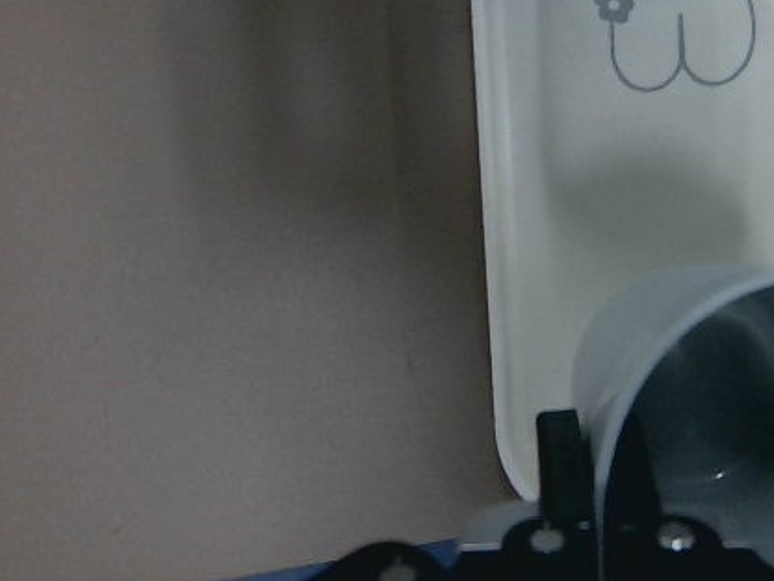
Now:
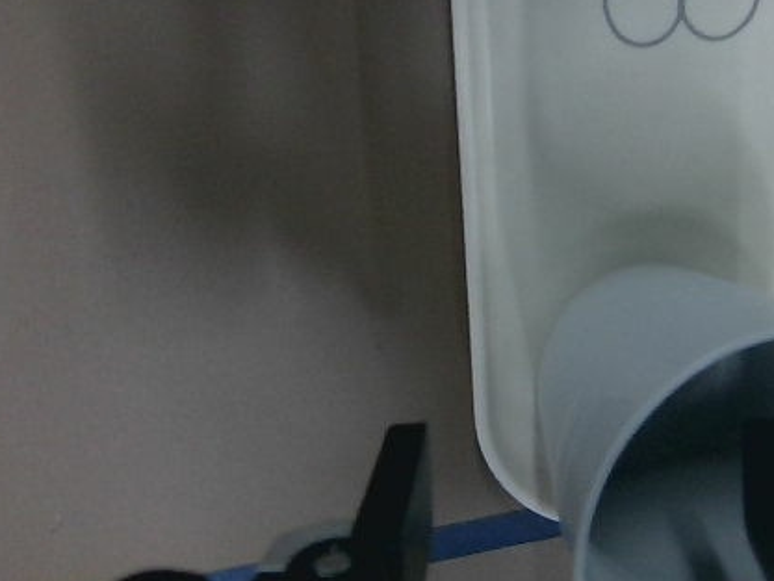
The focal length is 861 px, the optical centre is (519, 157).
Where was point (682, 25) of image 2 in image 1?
[682, 71]
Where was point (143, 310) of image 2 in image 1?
[199, 328]
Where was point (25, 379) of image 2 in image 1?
[94, 389]
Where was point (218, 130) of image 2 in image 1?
[268, 168]
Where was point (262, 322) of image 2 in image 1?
[304, 340]
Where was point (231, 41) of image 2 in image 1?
[280, 89]
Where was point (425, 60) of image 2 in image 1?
[451, 105]
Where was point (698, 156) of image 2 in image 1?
[700, 191]
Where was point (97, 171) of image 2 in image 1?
[162, 204]
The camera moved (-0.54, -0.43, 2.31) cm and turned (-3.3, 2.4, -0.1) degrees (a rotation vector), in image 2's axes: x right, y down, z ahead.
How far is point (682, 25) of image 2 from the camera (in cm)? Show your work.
Same point in image 1: (682, 71)
Lens distortion: small
Corrected for the turn = (682, 71) rotated by (3.3, -2.4, 0.1) degrees = (646, 22)
Parallax in x = 646 - 682 = -36 px
Pixels from centre = 646 - 519 = 127 px
Depth = (focal length * move right - pixels from centre * move ahead) / parallax = (861 * (-0.54) - 127 * 2.31) / (-36) = (-464.94 - 293.37) / (-36) = -758.31 / (-36) = 21.1 cm
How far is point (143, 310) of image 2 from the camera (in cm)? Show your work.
Same point in image 1: (199, 328)
Lens distortion: small
Corrected for the turn = (199, 328) rotated by (3.3, -2.4, 0.1) degrees = (160, 279)
Parallax in y = 279 - 310 = -31 px
Pixels from centre = 279 - 157 = 122 px
Depth = (focal length * move down - pixels from centre * move ahead) / parallax = (861 * (-0.43) - 122 * 2.31) / (-31) = (-370.23 - 281.82) / (-31) = -652.05 / (-31) = 21.0 cm
